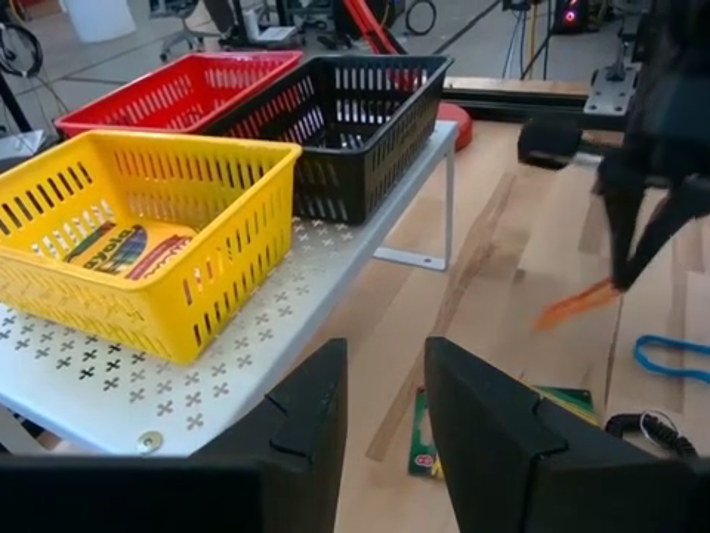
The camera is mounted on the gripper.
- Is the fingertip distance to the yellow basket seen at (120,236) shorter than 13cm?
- nope
